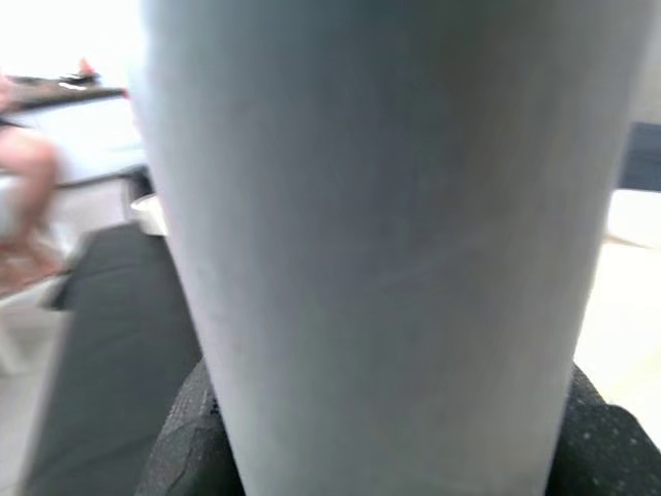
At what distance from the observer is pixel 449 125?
4.6 cm

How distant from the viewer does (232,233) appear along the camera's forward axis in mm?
55

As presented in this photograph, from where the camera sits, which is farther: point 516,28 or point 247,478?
point 247,478

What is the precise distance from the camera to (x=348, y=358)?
0.055 metres

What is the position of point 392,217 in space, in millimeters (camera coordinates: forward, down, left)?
(49, -3, -7)

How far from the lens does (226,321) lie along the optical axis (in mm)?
60

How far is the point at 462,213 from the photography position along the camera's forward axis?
4.9 centimetres

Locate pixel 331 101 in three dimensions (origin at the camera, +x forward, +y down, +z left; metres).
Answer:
(0.046, -0.016, 0.000)

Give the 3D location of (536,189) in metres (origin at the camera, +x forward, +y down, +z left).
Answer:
(0.050, -0.006, -0.024)

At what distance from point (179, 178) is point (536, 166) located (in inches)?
1.77

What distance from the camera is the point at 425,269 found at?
0.051 metres

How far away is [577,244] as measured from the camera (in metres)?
0.054

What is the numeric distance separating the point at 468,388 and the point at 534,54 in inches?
1.64

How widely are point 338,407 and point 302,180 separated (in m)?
0.032

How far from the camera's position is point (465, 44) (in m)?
0.044

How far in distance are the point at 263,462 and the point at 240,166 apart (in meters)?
0.043

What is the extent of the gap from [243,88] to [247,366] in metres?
0.038

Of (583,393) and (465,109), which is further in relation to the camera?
(583,393)

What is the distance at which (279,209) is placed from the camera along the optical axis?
51 millimetres

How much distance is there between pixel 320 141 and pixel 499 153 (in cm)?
2.0
